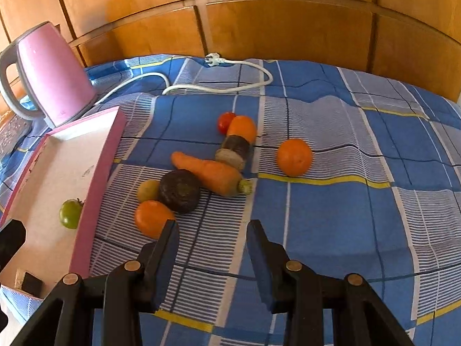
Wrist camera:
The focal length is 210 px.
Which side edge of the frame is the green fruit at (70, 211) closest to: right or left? left
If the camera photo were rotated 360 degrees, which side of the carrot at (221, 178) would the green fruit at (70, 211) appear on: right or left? left
